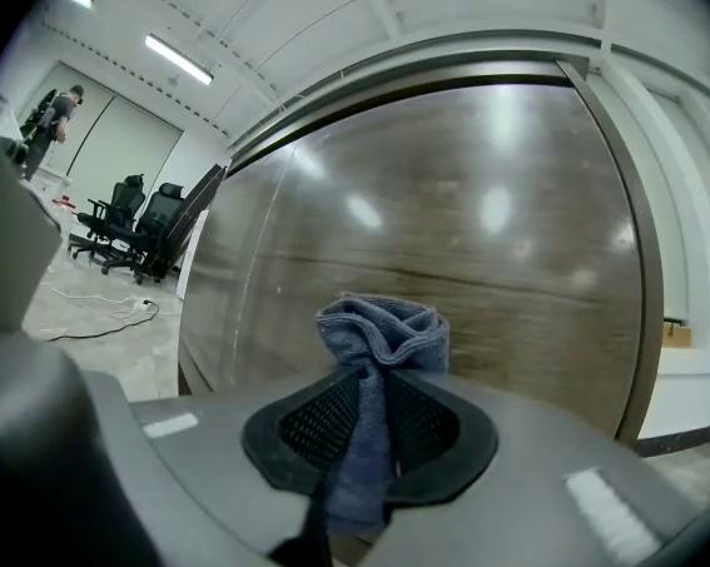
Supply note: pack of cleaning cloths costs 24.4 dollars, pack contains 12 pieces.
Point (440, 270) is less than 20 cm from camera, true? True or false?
true

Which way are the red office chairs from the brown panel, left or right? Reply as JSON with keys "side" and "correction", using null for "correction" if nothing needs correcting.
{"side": "left", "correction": "The office chairs are black, not red."}

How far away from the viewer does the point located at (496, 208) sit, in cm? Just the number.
8.7

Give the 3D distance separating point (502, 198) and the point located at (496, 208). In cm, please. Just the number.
0.9

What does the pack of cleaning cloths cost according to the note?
24.4 dollars

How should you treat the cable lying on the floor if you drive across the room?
Steer around it, don't roll over it.

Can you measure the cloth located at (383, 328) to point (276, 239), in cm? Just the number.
16.8

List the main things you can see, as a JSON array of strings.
["blue-grey cloth", "black gripper fingers", "large brown glossy panel", "black office chairs", "person", "cables on the floor", "ceiling light"]

